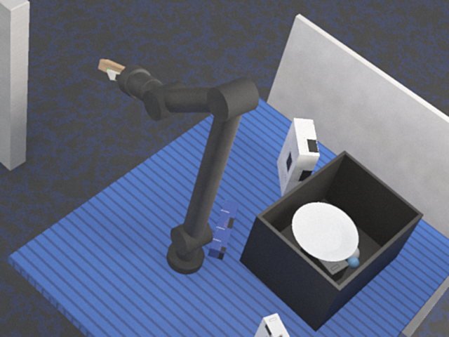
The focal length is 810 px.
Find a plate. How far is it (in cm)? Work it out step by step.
Position in the image: (325, 232)
Endpoints: (294, 216), (356, 247)
Span in pixels = sqrt((356 - 294)**2 + (247 - 216)**2) = 69 px
Actual span ~ 19.3 cm
Distance from the camera = focal length * actual span / span in pixels = 810 * 19.3 / 69 = 226.6 cm
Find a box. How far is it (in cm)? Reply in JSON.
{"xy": [223, 229], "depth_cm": 237.1}
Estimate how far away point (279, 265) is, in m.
2.23
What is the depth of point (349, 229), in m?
2.31
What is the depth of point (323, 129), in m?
2.99
